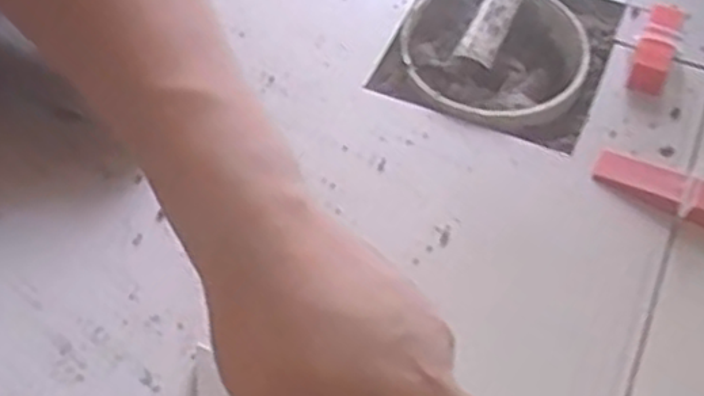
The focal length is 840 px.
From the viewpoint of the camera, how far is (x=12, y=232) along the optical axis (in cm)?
43.7

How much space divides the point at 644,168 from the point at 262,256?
0.234 metres

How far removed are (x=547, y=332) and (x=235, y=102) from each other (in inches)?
7.66

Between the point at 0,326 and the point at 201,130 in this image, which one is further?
the point at 0,326

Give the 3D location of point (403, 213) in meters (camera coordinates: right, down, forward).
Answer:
(0.027, 0.008, 0.431)

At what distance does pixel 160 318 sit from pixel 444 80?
8.48 inches

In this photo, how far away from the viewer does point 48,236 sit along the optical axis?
0.435 metres

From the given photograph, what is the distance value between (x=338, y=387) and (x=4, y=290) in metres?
0.208

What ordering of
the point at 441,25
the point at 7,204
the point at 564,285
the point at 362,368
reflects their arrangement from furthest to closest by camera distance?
1. the point at 441,25
2. the point at 7,204
3. the point at 564,285
4. the point at 362,368

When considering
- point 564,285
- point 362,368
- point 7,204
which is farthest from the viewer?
point 7,204

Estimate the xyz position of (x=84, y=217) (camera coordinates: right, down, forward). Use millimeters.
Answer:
(-137, 10, 440)

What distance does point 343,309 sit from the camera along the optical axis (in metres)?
0.294

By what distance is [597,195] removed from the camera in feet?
1.416

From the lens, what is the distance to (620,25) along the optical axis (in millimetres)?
500

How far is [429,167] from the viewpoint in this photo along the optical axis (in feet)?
1.458

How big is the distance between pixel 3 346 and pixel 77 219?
0.072m

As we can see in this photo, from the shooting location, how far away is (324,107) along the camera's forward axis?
46.7 centimetres

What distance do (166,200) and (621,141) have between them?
0.858ft

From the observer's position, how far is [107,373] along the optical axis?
1.293ft

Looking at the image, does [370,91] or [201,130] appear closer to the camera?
[201,130]

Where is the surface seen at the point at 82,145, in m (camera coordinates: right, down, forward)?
(-0.143, -0.028, 0.454)

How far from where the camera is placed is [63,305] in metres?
0.414
